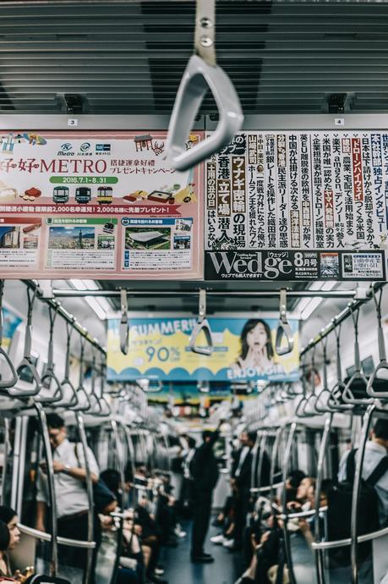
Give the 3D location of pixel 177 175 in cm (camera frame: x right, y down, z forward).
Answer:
(-7, -52, 294)

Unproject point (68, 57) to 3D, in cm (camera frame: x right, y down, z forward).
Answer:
(-52, -98, 273)

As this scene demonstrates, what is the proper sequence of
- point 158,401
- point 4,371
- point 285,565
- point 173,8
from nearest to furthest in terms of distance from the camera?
point 173,8 < point 4,371 < point 285,565 < point 158,401

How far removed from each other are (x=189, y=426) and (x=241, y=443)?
1037 cm

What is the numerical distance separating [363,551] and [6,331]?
3.52 metres

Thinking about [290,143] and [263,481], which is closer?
[290,143]

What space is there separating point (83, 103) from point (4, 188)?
1.85 ft

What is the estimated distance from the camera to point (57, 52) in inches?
106

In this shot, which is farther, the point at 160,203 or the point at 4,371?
the point at 4,371

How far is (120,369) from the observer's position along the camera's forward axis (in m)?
7.07

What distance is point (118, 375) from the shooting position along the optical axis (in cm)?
707

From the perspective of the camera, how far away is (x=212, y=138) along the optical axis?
1541 millimetres

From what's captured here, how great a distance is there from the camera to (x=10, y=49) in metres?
2.69

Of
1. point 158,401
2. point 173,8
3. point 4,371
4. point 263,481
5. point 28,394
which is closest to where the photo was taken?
point 173,8

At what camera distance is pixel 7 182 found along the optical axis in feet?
9.52

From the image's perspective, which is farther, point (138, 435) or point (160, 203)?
point (138, 435)

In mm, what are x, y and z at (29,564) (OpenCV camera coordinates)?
(-1456, 2409, 5766)

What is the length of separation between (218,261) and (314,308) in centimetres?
394

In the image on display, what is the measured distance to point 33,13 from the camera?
2471 mm

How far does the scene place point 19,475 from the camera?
20.2 feet

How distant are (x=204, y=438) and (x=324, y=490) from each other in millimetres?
4324

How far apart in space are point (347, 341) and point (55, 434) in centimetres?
345

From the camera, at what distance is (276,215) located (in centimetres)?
292
